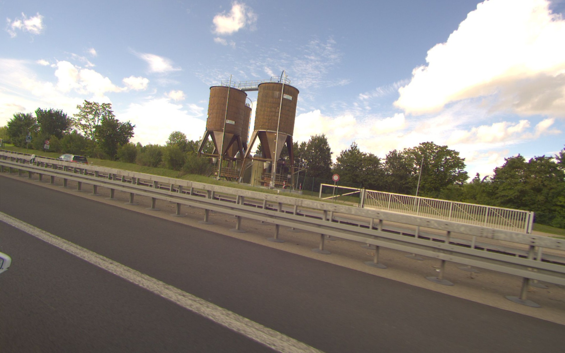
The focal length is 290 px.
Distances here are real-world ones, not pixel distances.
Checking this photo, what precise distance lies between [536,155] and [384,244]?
143 feet

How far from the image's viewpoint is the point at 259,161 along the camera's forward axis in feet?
169

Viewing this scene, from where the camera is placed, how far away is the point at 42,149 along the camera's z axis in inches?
2324

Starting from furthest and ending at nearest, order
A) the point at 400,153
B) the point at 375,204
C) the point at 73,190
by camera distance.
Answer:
the point at 400,153 → the point at 375,204 → the point at 73,190

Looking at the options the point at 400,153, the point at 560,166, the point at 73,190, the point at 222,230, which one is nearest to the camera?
the point at 222,230

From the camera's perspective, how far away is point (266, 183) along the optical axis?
1962 inches

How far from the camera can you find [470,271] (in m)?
7.41

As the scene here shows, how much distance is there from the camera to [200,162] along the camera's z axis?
37.1 metres

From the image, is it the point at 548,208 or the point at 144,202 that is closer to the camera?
the point at 144,202

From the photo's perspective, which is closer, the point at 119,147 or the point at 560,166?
the point at 560,166

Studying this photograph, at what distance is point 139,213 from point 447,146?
150ft

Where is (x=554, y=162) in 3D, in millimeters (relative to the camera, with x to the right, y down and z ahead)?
(33573, -2640, 35996)

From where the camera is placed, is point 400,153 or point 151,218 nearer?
point 151,218

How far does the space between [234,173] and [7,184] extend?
1712 inches

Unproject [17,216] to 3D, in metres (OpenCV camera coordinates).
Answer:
(-6.06, 0.70, 6.61)

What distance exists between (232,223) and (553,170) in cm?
4343

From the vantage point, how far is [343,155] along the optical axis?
53104 mm

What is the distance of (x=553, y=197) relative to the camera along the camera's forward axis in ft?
114

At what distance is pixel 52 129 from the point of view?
57376 millimetres

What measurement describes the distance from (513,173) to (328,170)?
28943 millimetres

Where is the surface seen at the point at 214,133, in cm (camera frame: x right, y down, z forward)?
(-1141, -814, 4807)

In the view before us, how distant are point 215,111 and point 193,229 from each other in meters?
43.4

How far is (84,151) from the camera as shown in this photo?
5074 centimetres
